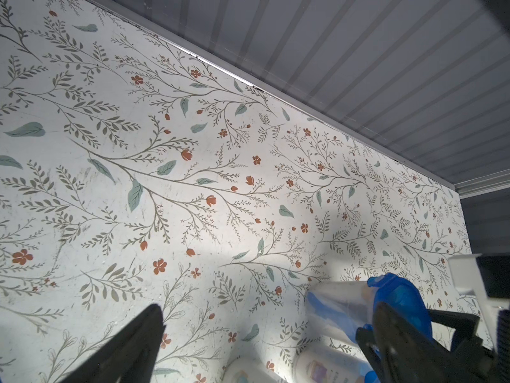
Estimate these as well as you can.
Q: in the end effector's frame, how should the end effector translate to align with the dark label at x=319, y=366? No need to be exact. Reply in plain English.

7 centimetres to the right and 22 centimetres down, then it's aligned.

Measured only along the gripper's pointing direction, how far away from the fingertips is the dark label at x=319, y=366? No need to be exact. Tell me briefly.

The dark label at x=319, y=366: 9 centimetres.

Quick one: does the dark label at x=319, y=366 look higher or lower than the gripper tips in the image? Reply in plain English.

The dark label at x=319, y=366 is lower in the image.

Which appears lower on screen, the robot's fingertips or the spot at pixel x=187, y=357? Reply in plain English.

The spot at pixel x=187, y=357 is lower in the 2D image.

